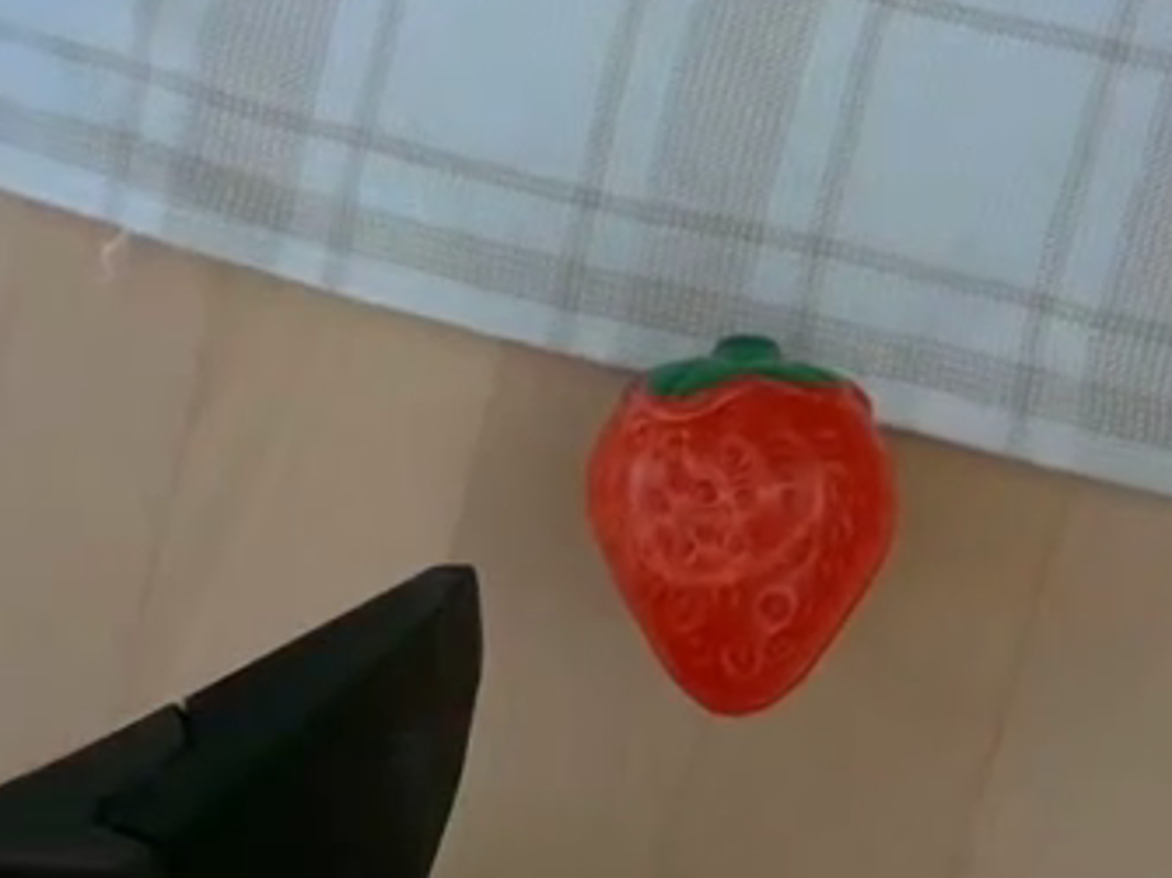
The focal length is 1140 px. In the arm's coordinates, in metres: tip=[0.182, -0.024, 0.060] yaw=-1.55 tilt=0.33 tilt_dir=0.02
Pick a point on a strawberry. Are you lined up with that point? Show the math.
Strawberry: pixel (739, 466)
Where the gripper would land: (789, 573)
Error right in the image ≈ -0.007 m
Error up in the image ≈ 0.013 m
Image right, in the arm's axes = (cos(yaw), sin(yaw)) = (cos(-1.55), sin(-1.55)) = (0.021, -1.000)
Image up, in the arm's axes = (-sin(yaw), cos(yaw)) = (1.000, 0.021)
Move = error right * image right + error up * image up = -0.007 * (0.021, -1.000) + 0.013 * (1.000, 0.021) = (0.013, 0.007) m
Target = tip + move = (0.182, -0.024) + (0.013, 0.007) = (0.195, -0.017) m
Length of the move = sqrt(0.013^2 + 0.007^2) = 0.015 m
Lined up (within 0.02 m)? 0.015 < 0.02, so yes
